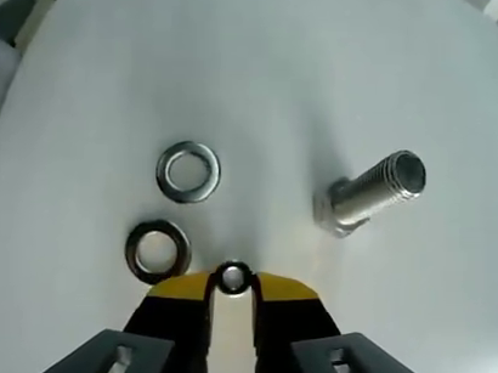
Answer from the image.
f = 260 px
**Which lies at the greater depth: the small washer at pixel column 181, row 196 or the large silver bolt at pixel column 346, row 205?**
The small washer is deeper.

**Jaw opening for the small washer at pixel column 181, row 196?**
Around 35mm, I'd say.

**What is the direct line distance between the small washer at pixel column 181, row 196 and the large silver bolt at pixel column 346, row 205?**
About 84mm, straight-line.

